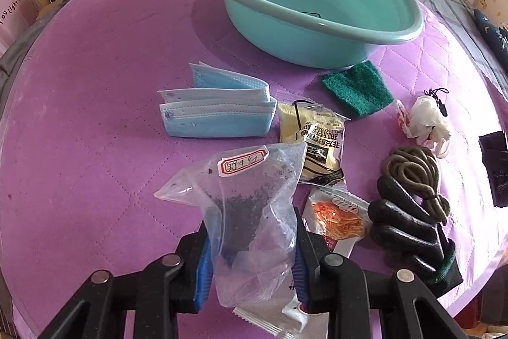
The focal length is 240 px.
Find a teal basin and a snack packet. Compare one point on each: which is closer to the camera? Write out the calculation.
Teal basin: at (310, 0), depth ≈ 31.1 cm
Snack packet: at (308, 121), depth ≈ 20.7 cm
Comparison: 20.7 < 31.1
Answer: snack packet
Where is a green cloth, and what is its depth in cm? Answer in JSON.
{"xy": [360, 86], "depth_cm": 25.1}
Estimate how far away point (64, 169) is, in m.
0.192
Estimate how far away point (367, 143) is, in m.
0.235
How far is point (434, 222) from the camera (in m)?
0.173
